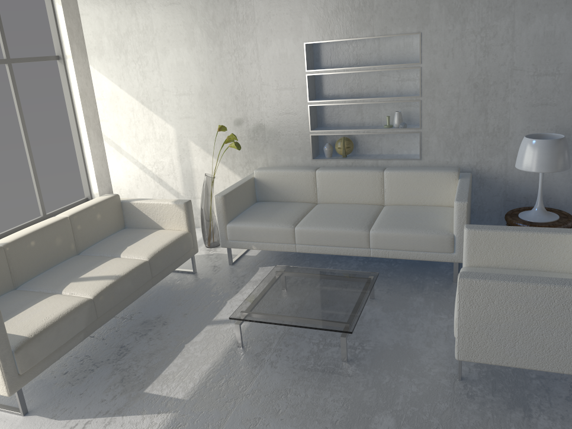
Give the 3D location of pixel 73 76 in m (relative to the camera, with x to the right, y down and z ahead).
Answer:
(-2.49, -1.61, 6.12)

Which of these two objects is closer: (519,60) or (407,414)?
(407,414)

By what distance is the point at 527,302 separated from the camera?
233 centimetres

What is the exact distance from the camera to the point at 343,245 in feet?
12.6

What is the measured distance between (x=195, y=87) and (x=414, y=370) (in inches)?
127

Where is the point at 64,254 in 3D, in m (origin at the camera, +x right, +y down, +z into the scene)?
(-1.54, 0.27, 3.62)

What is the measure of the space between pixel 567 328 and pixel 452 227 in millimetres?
1425

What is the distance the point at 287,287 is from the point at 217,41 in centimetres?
239

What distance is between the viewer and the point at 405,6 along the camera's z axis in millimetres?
3975

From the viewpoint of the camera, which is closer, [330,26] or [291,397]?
[291,397]

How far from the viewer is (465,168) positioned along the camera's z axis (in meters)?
4.20

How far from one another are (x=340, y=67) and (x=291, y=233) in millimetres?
1559

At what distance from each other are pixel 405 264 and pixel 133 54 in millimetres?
3130

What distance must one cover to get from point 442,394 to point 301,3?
10.3ft

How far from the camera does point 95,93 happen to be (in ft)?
17.0

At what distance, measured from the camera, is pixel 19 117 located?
5584 millimetres

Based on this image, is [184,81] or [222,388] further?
[184,81]

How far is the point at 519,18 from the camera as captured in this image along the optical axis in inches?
148

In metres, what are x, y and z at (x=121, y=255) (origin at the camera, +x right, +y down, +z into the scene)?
(-1.14, 0.28, 3.64)

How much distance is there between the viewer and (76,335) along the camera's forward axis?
9.63 feet

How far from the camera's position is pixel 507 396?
250 cm

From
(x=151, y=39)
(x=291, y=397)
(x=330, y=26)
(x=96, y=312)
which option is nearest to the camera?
(x=291, y=397)

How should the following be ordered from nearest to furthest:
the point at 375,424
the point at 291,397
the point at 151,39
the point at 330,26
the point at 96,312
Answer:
the point at 375,424 → the point at 291,397 → the point at 96,312 → the point at 330,26 → the point at 151,39
